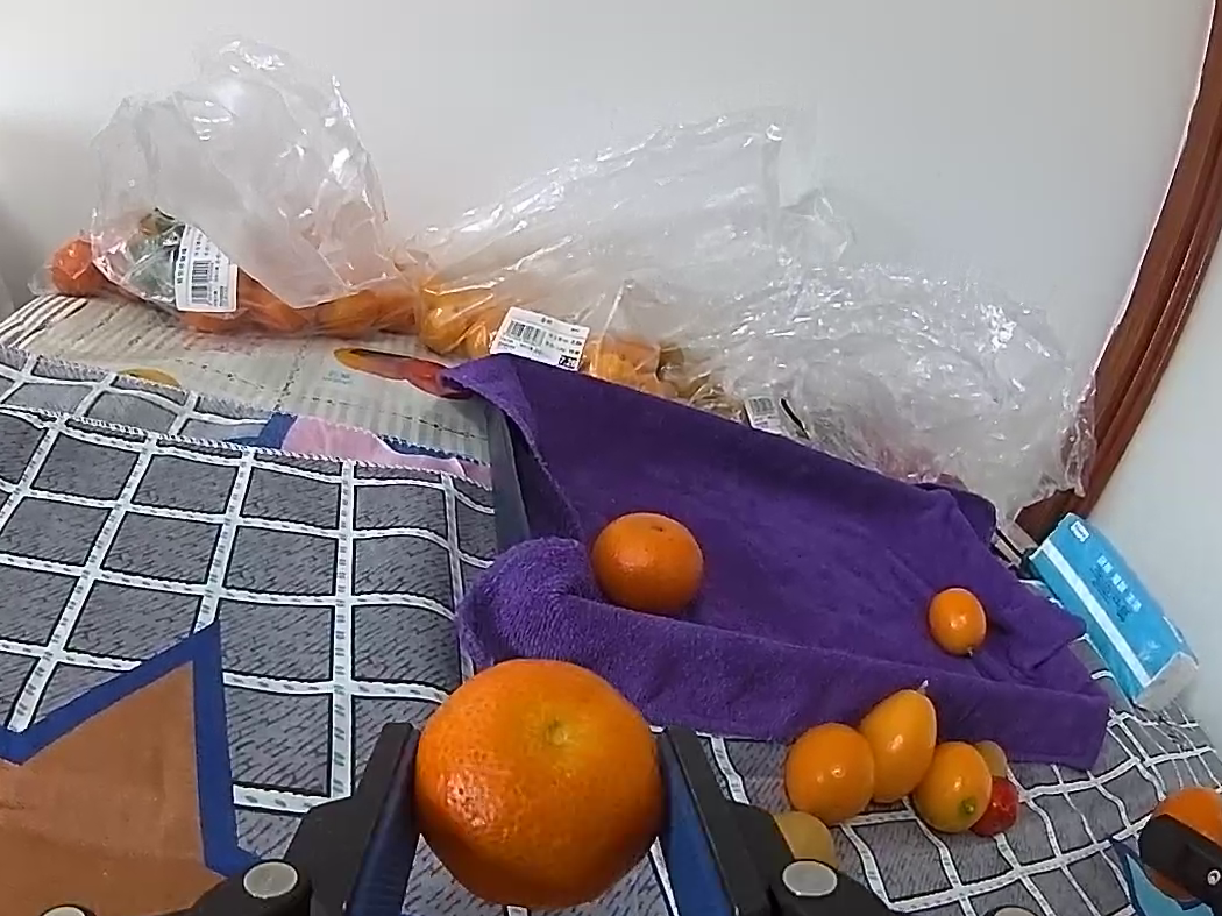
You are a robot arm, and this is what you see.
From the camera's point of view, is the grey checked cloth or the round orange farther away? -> grey checked cloth
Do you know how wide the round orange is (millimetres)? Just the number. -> 38
